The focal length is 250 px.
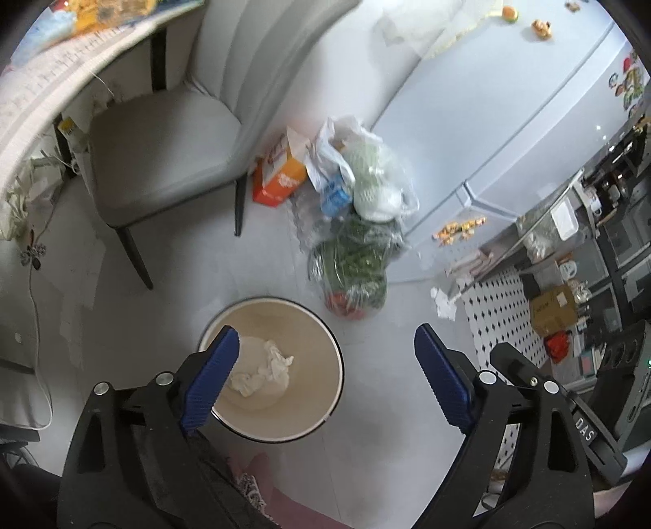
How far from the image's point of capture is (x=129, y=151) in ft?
1.262

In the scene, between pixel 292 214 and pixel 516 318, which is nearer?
pixel 292 214

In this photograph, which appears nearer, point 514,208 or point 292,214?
point 514,208

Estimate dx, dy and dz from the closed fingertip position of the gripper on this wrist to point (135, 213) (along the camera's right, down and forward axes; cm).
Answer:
(-36.6, -12.7, 24.5)

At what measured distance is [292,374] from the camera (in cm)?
55.6

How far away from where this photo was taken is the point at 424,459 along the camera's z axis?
78.3 cm

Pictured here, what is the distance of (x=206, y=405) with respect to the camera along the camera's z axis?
7.3 centimetres

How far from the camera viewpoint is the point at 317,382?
0.453 m

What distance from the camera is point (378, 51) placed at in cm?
62.9

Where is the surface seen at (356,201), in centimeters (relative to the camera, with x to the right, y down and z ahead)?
(9.4, -18.1, 74.2)

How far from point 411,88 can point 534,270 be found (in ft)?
6.649

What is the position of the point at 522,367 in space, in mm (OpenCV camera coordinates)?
(127, 68, 112)

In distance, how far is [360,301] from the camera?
2.722 feet

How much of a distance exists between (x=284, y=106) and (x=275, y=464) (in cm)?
125.0

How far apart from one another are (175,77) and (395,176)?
787 millimetres

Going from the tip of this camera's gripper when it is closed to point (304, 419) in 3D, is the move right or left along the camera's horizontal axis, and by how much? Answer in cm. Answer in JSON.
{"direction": "left", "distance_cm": 3.6}

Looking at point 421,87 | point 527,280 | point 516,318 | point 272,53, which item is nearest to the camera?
point 272,53

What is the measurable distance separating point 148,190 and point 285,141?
1.973 ft

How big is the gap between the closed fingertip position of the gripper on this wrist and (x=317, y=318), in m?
0.304

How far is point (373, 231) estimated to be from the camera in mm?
725

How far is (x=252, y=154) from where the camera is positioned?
0.516m

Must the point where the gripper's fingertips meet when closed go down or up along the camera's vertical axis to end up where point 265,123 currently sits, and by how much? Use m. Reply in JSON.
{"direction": "up", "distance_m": 0.310}

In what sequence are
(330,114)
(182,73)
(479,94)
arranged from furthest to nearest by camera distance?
1. (330,114)
2. (182,73)
3. (479,94)

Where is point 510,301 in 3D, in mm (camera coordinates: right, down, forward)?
(1481, 324, 1583)

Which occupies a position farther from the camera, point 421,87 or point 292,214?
point 292,214

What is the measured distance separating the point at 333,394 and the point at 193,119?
695 mm

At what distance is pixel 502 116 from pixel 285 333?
0.750m
